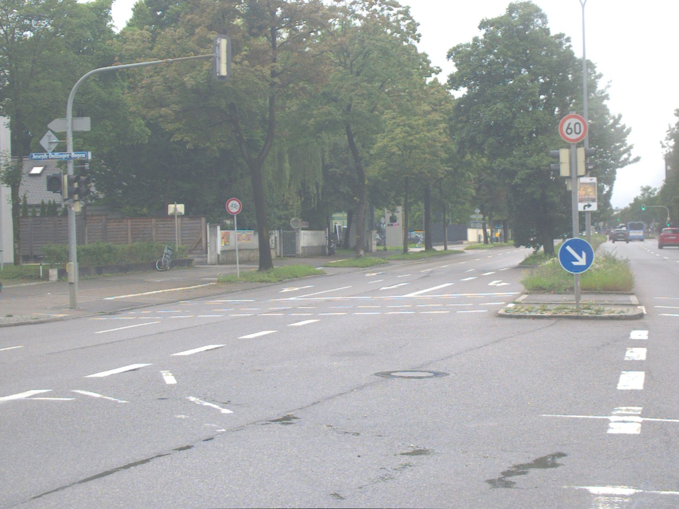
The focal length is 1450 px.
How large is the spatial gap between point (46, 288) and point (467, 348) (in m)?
27.1

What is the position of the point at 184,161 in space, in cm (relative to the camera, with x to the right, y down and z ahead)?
(-741, -443, 6961)

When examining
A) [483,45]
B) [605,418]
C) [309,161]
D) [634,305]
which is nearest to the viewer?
[605,418]

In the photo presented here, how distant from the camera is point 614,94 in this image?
2526 inches

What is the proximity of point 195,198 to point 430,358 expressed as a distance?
5922cm

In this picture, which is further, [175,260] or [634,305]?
[175,260]

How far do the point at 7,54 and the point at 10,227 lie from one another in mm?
16987

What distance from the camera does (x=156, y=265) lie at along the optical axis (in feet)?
192

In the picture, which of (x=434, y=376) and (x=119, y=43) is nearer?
(x=434, y=376)

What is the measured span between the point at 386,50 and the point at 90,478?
62995 mm

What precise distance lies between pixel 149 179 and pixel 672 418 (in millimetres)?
59456

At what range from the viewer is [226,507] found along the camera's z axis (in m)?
8.19

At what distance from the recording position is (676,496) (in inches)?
330

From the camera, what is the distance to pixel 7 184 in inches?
2192

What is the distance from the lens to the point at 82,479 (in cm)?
907

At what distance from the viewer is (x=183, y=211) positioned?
2534 inches

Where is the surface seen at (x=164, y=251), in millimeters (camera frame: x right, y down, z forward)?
(-7305, -115, 60493)

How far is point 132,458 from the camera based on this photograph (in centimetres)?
987

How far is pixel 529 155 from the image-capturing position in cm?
6026

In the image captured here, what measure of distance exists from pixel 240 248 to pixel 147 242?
13.9m

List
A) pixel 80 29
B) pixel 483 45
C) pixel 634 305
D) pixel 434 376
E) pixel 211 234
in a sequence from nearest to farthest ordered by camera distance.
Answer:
1. pixel 434 376
2. pixel 634 305
3. pixel 80 29
4. pixel 483 45
5. pixel 211 234

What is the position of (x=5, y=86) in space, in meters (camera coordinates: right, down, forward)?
(-11.84, -5.92, 51.37)

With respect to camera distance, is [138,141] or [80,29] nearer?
[80,29]
